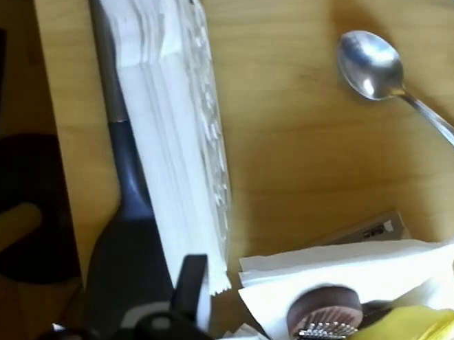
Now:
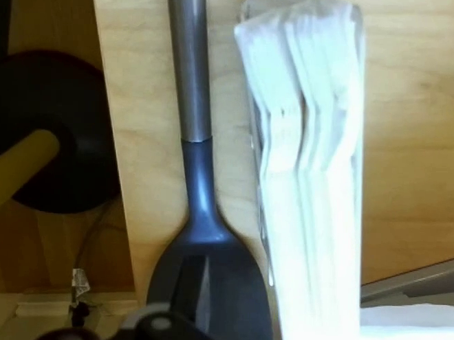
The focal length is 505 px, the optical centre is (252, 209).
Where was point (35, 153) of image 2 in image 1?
[17, 221]
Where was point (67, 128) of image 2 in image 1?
[49, 200]
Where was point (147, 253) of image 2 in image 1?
[88, 234]
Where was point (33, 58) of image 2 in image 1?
[18, 140]
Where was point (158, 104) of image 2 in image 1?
[92, 102]
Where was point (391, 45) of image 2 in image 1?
[269, 46]
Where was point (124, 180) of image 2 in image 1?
[67, 169]
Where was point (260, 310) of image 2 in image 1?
hidden
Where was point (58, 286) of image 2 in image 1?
out of view
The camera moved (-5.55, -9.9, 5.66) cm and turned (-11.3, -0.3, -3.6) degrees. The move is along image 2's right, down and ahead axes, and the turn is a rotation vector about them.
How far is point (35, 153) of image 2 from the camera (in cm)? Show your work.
Match in image 1: (17, 221)
Lens distortion: small
Without the rotation = (17, 221) rotated by (11.3, 0.3, 3.6) degrees = (19, 106)
Disparity in y = 106 - 153 = -47 px
Pixels from centre = 106 - 209 = -103 px
Depth = (focal length × move down - pixels from centre × move ahead) / disparity = (505 × (-9.9) - (-103) × 5.66) / (-47) = (-4999.5 - (-582.98)) / (-47) = -4416.52 / (-47) = 94.0 cm
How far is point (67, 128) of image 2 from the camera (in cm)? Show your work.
Match in image 1: (49, 200)
Lens distortion: small
Without the rotation = (49, 200) rotated by (11.3, 0.3, 3.6) degrees = (51, 86)
Disparity in y = 86 - 128 = -42 px
Pixels from centre = 86 - 209 = -123 px
Depth = (focal length × move down - pixels from centre × move ahead) / disparity = (505 × (-9.9) - (-123) × 5.66) / (-42) = (-4999.5 - (-696.18)) / (-42) = -4303.32 / (-42) = 102.5 cm
